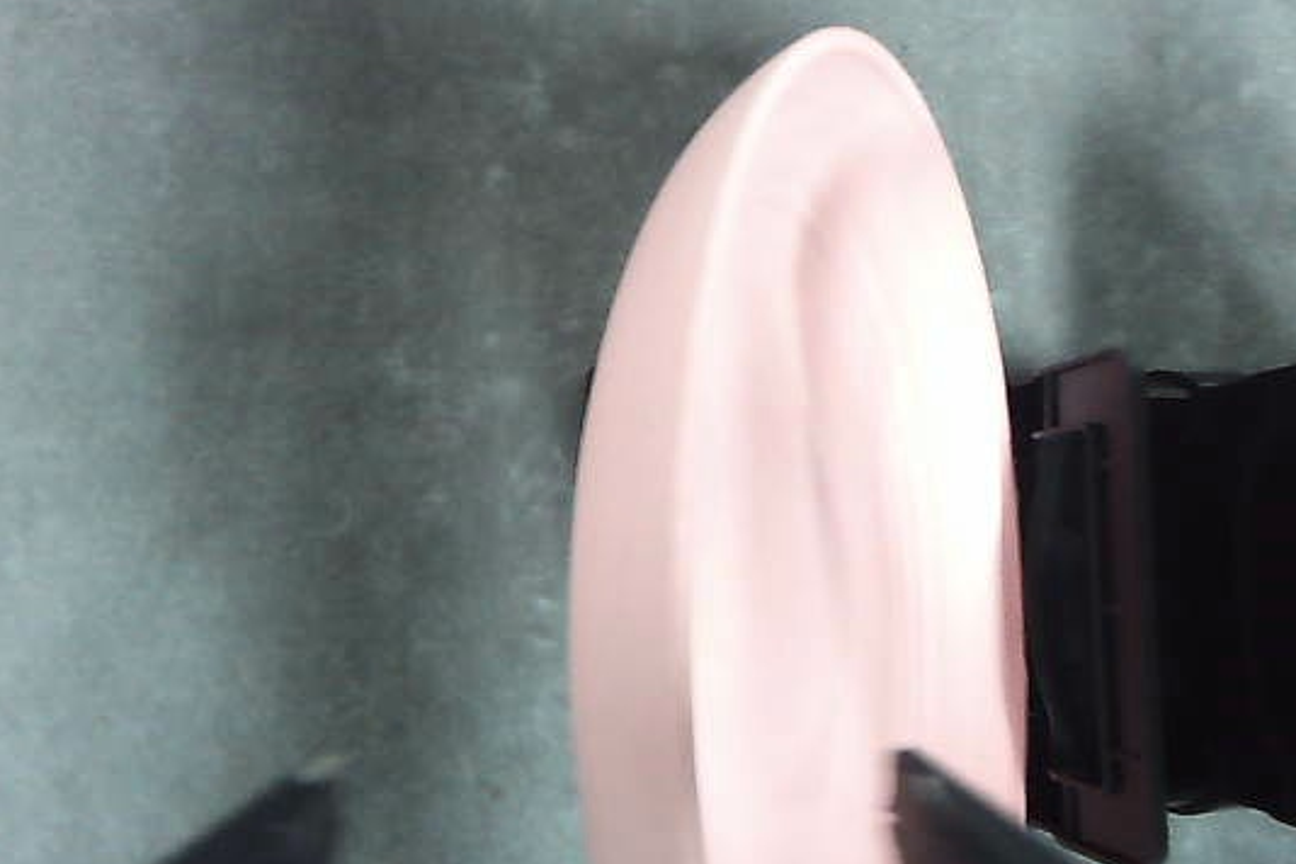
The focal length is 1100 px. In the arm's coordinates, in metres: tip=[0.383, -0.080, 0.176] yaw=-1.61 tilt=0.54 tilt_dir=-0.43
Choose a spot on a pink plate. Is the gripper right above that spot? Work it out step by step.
Pink plate: pixel (794, 576)
Going straight down, the gripper lands at: (624, 788)
Error right in the picture ≈ 0.056 m
Error up in the picture ≈ 0.032 m
Picture right, in the arm's axes = (cos(yaw), sin(yaw)) = (cos(-1.61), sin(-1.61)) = (-0.039, -0.999)
Picture up, in the arm's axes = (-sin(yaw), cos(yaw)) = (0.999, -0.039)
Move = error right × picture right + error up × picture up = 0.056 × (-0.039, -0.999) + 0.032 × (0.999, -0.039) = (0.030, -0.057) m
Goal = tip + move = (0.383, -0.080) + (0.030, -0.057) = (0.413, -0.137) m
Length of the move = √(0.030² + (-0.057)²) = 0.064 m
Lined up (within 0.02 m)? 0.064 ≥ 0.02, so no
